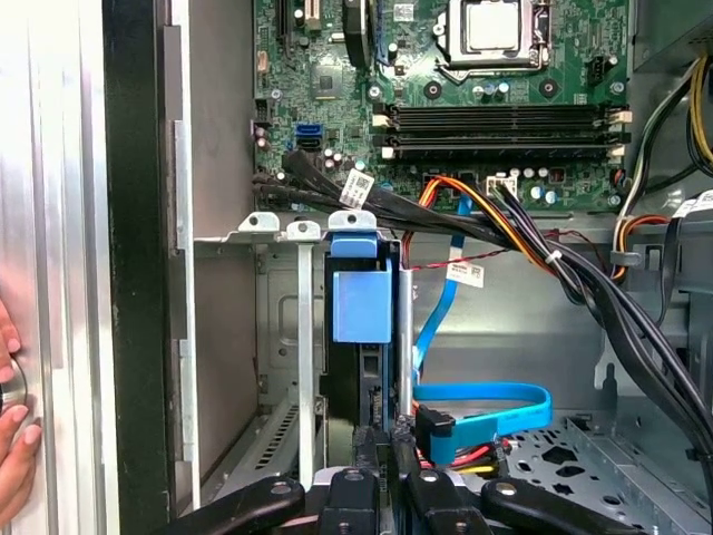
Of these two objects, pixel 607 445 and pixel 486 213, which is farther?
pixel 607 445

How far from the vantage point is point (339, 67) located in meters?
0.29

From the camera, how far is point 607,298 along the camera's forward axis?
0.713 ft

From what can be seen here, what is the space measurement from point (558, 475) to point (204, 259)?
22.6 cm

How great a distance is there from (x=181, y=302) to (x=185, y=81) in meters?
0.08

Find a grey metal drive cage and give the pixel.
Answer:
(291, 322)

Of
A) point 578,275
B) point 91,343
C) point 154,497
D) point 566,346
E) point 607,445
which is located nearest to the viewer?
point 154,497

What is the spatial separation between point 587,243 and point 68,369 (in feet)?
1.29

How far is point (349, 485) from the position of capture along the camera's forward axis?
0.343 feet

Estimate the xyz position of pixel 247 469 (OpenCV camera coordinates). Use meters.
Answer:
(-0.052, 0.095, 0.214)

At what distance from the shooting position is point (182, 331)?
0.15 m

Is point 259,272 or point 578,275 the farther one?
point 259,272

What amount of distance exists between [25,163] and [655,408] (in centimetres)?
46.5

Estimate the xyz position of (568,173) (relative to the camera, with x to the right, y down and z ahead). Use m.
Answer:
(0.140, -0.066, 0.287)

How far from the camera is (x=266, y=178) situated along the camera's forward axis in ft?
0.90

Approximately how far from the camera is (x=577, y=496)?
222 mm

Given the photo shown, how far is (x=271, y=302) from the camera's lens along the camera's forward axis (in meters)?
0.32

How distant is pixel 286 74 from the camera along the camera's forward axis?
0.29 metres
